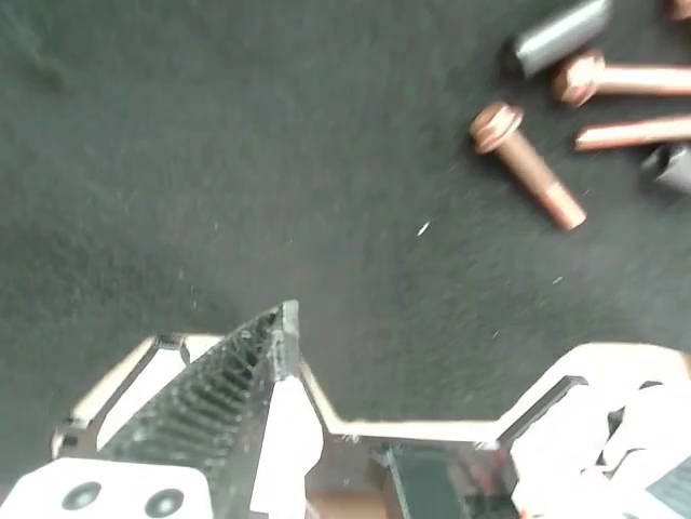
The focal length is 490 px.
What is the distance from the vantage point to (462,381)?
0.252m

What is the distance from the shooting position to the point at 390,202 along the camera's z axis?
0.215m

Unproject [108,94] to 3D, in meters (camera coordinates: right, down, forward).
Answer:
(-0.089, -0.060, 0.191)

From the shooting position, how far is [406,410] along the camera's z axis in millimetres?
256

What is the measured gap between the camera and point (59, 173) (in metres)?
0.201

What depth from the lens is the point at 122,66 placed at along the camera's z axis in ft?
0.617

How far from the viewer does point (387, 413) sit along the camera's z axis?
0.839 ft

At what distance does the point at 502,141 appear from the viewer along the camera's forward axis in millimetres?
207

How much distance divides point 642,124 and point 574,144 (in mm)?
29

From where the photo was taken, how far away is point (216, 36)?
7.35 inches

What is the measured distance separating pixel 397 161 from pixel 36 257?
16.4cm

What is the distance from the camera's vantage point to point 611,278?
23.7 centimetres

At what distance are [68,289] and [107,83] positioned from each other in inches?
3.69

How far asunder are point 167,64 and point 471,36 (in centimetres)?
11.9

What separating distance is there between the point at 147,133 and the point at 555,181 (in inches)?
6.87

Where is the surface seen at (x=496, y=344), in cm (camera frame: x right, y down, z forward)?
(8.0, 4.7, 24.6)

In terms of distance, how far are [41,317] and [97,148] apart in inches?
3.44

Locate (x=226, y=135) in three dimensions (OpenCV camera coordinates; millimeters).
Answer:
(-45, -46, 198)
